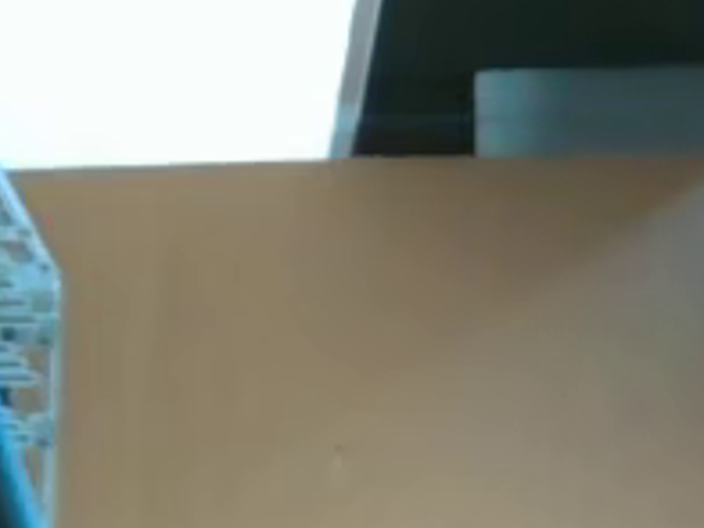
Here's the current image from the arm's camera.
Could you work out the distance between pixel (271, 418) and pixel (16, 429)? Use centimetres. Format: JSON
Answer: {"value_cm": 25.2}
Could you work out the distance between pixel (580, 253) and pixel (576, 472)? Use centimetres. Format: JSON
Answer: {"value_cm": 20.6}
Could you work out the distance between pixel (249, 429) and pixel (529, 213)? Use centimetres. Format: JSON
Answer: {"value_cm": 33.4}
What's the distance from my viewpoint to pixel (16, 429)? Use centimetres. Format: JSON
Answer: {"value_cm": 98.9}
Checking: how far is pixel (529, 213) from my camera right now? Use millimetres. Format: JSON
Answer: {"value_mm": 1189}
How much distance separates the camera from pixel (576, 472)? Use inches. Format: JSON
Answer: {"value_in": 44.6}
